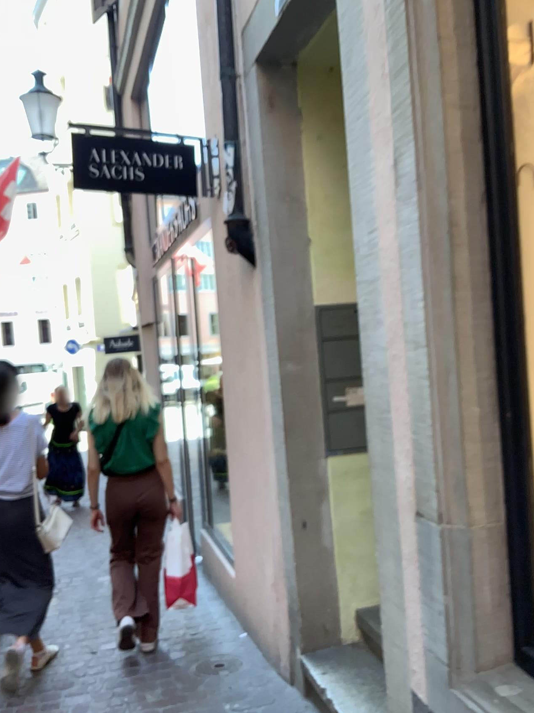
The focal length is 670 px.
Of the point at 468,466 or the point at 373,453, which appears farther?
the point at 373,453

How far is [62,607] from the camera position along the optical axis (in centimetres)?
453

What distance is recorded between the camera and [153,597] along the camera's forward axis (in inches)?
148

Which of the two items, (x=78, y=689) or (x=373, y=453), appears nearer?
(x=373, y=453)

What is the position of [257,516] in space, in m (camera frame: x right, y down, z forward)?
(-0.05, 0.82, 3.44)

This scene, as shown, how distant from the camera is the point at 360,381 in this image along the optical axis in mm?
2840

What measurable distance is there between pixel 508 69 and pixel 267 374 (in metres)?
1.64

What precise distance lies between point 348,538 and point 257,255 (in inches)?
53.0

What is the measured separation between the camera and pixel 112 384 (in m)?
3.74

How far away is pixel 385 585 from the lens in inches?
77.8

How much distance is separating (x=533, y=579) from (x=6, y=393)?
2773 mm

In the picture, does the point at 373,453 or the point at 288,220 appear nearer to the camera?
the point at 373,453

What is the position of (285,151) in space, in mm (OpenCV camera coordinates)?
(81, -887, 2941)

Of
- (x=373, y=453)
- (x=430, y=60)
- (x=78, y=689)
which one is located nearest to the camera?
(x=430, y=60)

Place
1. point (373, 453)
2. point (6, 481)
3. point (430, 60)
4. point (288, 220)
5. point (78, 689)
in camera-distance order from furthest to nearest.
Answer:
1. point (6, 481)
2. point (78, 689)
3. point (288, 220)
4. point (373, 453)
5. point (430, 60)

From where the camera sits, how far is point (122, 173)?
3.57 m

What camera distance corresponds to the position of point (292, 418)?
2.95 meters

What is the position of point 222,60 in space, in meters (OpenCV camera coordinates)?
(-0.21, -1.40, 3.22)

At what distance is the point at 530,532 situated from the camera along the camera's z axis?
159 centimetres

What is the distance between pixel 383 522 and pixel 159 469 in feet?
6.76

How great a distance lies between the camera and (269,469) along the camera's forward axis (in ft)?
10.1

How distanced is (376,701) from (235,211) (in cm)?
222

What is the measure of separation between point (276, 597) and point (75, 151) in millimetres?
2414
